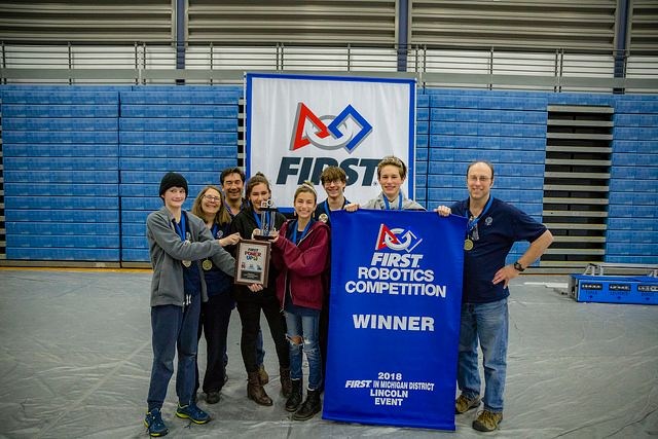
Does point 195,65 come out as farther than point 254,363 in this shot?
Yes

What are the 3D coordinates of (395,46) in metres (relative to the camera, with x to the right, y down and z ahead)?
(1.28, -3.33, 8.90)

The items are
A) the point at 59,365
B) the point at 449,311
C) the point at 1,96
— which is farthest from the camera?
the point at 1,96

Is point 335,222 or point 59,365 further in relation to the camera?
point 59,365

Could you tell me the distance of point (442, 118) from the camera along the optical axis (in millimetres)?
8344

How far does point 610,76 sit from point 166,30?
881cm

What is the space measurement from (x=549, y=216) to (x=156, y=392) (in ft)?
26.6

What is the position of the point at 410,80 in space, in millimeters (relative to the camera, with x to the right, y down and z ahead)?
(941, -1597, 5305)

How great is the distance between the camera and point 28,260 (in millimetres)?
8383

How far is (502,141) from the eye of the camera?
8.41 metres

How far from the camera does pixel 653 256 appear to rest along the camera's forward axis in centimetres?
853

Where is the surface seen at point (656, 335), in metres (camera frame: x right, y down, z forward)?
(3.51, 1.25, 4.94)

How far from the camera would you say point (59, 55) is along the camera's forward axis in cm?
919

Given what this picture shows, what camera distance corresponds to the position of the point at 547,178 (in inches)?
346

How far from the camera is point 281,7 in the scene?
8922 mm

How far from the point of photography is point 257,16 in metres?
8.96

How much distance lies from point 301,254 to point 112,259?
21.7 feet

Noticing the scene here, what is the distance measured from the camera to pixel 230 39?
29.4 feet

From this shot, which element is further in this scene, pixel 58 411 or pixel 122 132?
pixel 122 132

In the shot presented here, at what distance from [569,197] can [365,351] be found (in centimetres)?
739

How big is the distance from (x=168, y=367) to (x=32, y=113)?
7.55 m

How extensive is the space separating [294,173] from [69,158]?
5307 millimetres

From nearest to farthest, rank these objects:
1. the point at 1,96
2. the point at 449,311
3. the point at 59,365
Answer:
the point at 449,311 → the point at 59,365 → the point at 1,96
